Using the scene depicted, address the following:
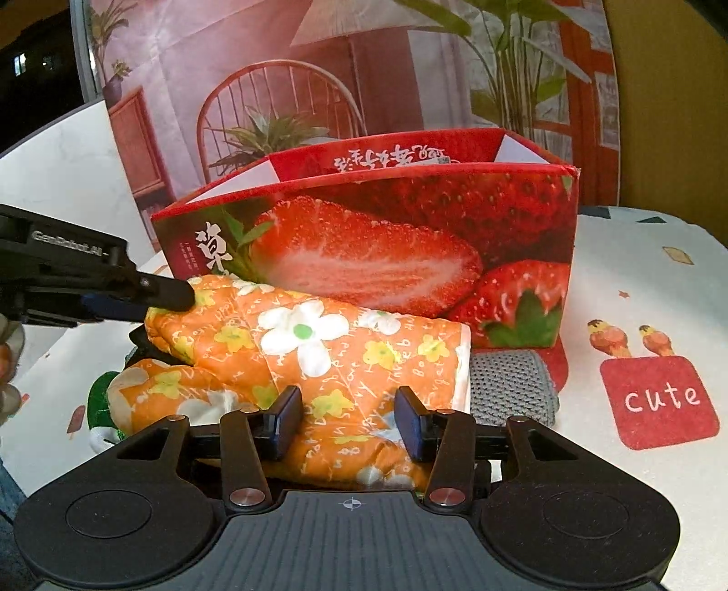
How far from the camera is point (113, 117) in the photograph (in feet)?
2.253

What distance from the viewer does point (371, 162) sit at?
1.247 feet

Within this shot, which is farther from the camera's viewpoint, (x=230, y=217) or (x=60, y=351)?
(x=60, y=351)

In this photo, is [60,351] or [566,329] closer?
[566,329]

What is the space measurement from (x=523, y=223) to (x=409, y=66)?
0.508m

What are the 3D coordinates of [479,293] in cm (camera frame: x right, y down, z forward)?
(8.4, -1.6, 20.4)

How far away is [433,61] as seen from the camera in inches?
18.23

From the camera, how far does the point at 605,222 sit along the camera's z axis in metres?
0.366

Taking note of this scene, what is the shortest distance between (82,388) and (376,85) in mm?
658

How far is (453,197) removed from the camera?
0.173 m

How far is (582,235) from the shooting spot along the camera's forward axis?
34.4 cm

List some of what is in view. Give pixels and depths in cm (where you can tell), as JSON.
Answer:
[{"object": "orange quilted oven mitt", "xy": [327, 346]}, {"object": "red strawberry-print box", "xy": [386, 255], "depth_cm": 20.5}, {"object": "cartoon-print tablecloth", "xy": [646, 282]}]

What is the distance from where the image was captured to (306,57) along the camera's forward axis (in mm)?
511

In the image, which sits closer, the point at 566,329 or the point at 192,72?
the point at 566,329

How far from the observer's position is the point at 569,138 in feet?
1.494

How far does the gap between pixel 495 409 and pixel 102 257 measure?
204 millimetres

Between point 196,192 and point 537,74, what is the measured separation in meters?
0.581

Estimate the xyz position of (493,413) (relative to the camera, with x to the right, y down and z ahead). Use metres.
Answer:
(0.078, 0.050, 0.163)
